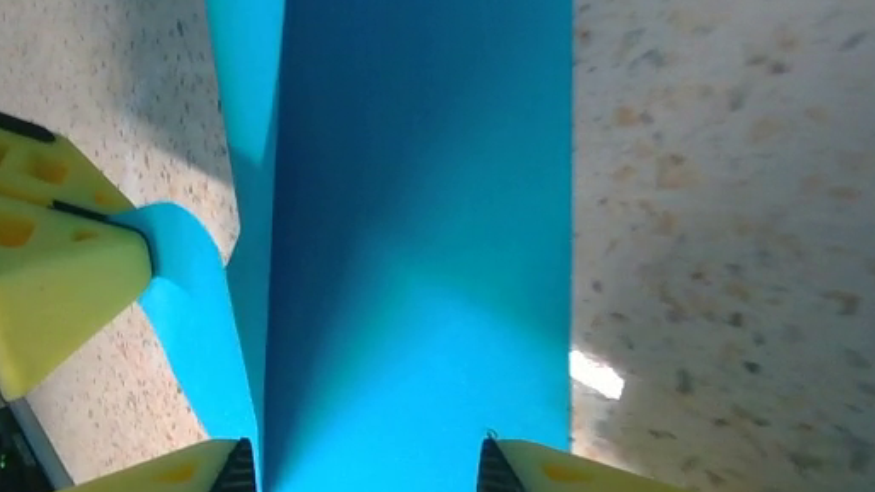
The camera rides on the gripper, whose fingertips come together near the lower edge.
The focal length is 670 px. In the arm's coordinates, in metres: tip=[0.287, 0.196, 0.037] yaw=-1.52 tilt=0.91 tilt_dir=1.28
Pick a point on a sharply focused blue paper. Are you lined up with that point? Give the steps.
Sharply focused blue paper: at (400, 264)
Where the gripper would land if it went straight down: (505, 408)
Offset right in the picture ≈ -0.025 m
Offset up in the picture ≈ 0.019 m
Picture right, in the arm's axes = (cos(yaw), sin(yaw)) = (cos(-1.52), sin(-1.52)) = (0.051, -0.999)
Picture up, in the arm's axes = (-sin(yaw), cos(yaw)) = (0.999, 0.051)
Move = offset right · picture right + offset up · picture up = -0.025 · (0.051, -0.999) + 0.019 · (0.999, 0.051) = (0.018, 0.026) m
Goal = tip + move = (0.287, 0.196) + (0.018, 0.026) = (0.305, 0.222) m
Length of the move = √(0.018² + 0.026²) = 0.032 m
Lined up (within 0.02 m)? 0.032 ≥ 0.02, so no
